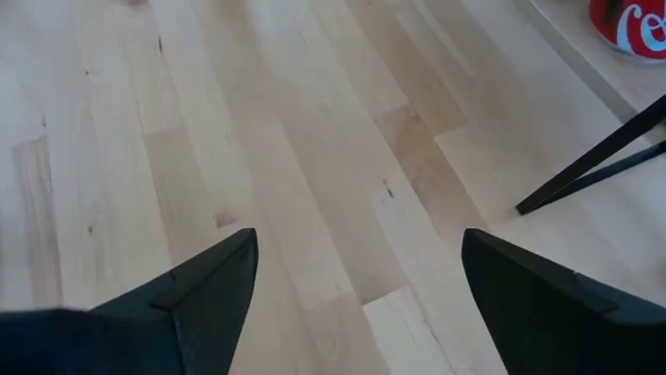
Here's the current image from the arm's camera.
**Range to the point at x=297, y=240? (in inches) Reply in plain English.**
The distance between the lens and the point at x=297, y=240 is 12.2 inches.

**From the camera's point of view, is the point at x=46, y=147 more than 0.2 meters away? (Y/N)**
Y

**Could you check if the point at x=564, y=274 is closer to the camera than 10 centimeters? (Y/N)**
Y

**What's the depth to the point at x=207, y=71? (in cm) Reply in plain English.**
The distance from the camera to the point at x=207, y=71 is 39.4 centimeters.

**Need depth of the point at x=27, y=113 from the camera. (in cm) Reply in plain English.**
The estimated depth of the point at x=27, y=113 from the camera is 37.1 centimeters.

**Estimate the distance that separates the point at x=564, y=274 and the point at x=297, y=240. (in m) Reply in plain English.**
The estimated distance from the point at x=297, y=240 to the point at x=564, y=274 is 0.252 meters.

